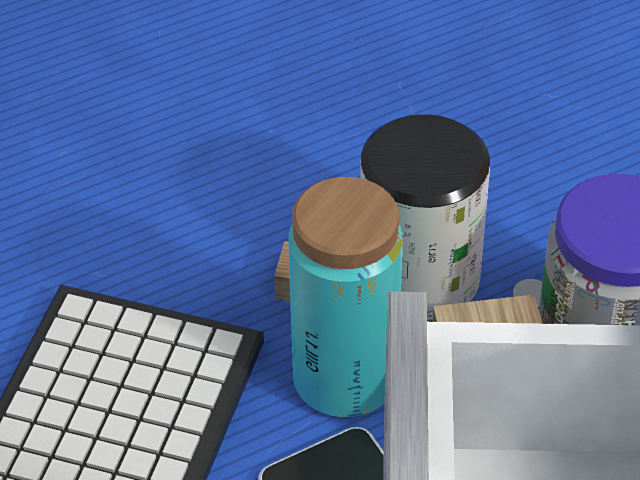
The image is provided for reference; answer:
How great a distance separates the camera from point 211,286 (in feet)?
3.57

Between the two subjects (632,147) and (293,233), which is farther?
(632,147)

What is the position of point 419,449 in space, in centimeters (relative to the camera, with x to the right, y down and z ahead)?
(2.8, 6.0, 50.5)

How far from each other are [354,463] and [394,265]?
0.12 metres

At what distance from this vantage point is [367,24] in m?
1.25

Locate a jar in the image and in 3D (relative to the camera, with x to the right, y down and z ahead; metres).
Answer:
(342, 293), at (0.012, 0.028, 0.930)

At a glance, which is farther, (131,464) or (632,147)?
(632,147)

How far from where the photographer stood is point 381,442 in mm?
1007

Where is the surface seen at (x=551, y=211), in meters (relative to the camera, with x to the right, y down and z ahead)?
(0.148, -0.018, 1.126)

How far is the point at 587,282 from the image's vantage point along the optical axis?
958 mm

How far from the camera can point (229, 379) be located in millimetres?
1021

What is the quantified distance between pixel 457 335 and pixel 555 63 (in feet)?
2.29

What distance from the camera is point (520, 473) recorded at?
22.94 inches

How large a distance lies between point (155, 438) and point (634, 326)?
486 millimetres

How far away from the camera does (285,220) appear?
44.21 inches

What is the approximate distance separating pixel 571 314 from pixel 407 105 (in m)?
0.26

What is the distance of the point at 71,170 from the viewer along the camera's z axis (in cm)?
115.5

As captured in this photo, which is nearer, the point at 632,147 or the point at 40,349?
the point at 40,349
